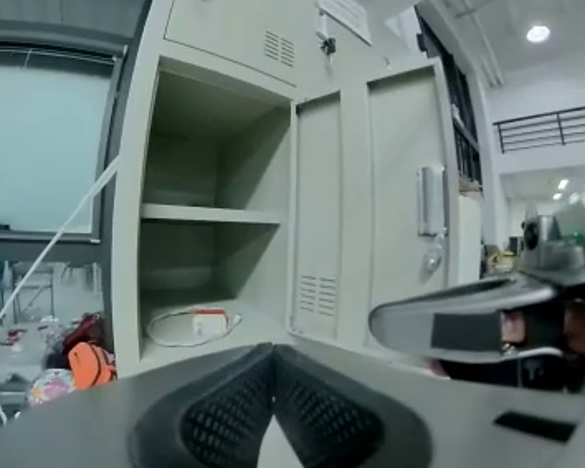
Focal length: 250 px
Which one is less deep in the scene, the point at (483,152) or the point at (60,96)?
Answer: the point at (60,96)
Give me the depth of the point at (167,268). [centimetres]
Answer: 66.6cm
If I drew a straight line from the point at (60,96) to the point at (471,30), how long would it be in centimetres?
Answer: 630.6cm
Checking: how far is the point at (347,47) from my camera right now in centimetres?
Answer: 53.6cm
What's the spatial distance between the point at (435,333) and the point at (347,47) in centimetres?
Answer: 67.3cm
